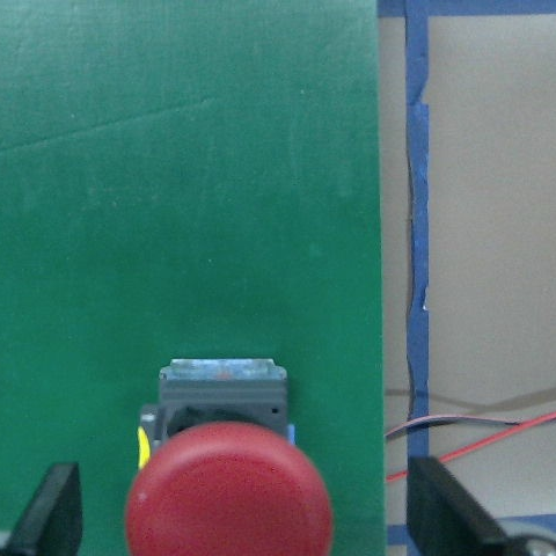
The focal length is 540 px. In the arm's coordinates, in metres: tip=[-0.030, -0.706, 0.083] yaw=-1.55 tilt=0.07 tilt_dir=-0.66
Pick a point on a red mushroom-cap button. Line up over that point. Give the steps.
Red mushroom-cap button: at (227, 492)
Where the gripper would land: (240, 473)
Gap right in the image ~ -0.006 m
Gap up in the image ~ 0.007 m (measured in the arm's xy plane; from this camera angle, the point appears below the landing spot)
Image right, in the arm's axes = (cos(yaw), sin(yaw)) = (cos(-1.55), sin(-1.55)) = (0.021, -1.000)
Image up, in the arm's axes = (-sin(yaw), cos(yaw)) = (1.000, 0.021)
Move = gap right * image right + gap up * image up = -0.006 * (0.021, -1.000) + 0.007 * (1.000, 0.021) = (0.007, 0.006) m
Target = tip + move = (-0.030, -0.706) + (0.007, 0.006) = (-0.023, -0.700) m
Length of the move = sqrt(0.007**2 + 0.006**2) = 0.009 m
Lined up before moving (within 0.02 m)? 0.009 < 0.02, so yes
